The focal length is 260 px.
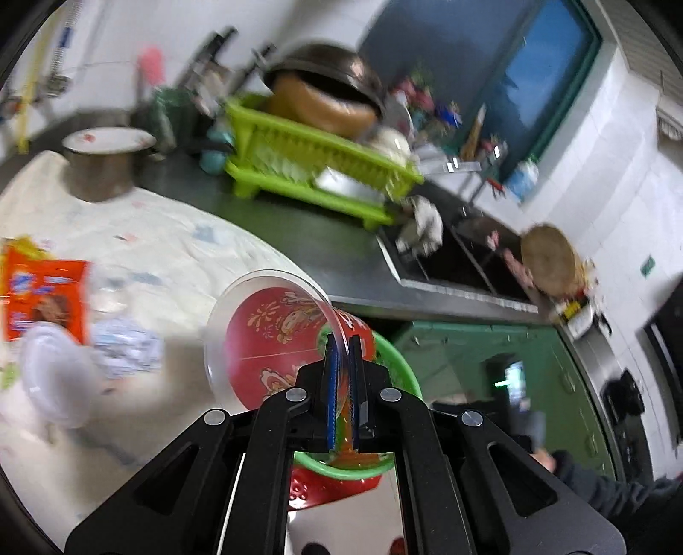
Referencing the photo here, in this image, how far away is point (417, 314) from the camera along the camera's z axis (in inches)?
19.61

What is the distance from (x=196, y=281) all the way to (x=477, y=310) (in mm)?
610

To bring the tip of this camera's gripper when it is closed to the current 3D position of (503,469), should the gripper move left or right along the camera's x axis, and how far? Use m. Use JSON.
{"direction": "right", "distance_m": 0.043}

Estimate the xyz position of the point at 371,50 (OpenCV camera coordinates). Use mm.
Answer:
(85, -692, 585)

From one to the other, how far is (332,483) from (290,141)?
2.292 ft

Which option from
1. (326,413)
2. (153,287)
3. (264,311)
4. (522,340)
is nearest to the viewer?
(326,413)

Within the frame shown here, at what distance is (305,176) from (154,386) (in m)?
0.43

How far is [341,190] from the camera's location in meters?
0.49

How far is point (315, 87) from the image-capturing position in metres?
0.37

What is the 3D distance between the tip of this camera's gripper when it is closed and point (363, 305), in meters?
0.31

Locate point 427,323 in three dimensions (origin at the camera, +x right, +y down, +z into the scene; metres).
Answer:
(0.184, 0.105, 0.549)

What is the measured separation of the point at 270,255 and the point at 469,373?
3.190 ft

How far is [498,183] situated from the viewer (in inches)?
39.26

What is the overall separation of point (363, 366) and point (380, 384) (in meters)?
0.01

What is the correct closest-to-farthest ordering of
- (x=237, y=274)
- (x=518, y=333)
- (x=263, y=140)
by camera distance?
1. (x=237, y=274)
2. (x=263, y=140)
3. (x=518, y=333)

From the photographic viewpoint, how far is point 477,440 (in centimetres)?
5.3

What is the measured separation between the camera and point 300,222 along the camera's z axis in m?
0.51

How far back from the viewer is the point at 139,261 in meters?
0.27

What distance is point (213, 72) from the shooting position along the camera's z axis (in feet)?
1.45

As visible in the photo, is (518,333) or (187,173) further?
(518,333)

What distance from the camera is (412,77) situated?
669 mm

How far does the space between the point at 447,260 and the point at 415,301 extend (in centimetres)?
28.3

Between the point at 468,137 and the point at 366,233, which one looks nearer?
the point at 366,233

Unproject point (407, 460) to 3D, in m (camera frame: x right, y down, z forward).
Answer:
(0.015, 0.044, 0.050)

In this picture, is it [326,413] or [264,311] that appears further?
[264,311]

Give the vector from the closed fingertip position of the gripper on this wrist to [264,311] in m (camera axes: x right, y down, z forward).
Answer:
(-0.048, -0.013, 0.023)

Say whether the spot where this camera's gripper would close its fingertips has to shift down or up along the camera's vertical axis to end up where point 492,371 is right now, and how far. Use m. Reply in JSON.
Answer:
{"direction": "down", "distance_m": 0.063}
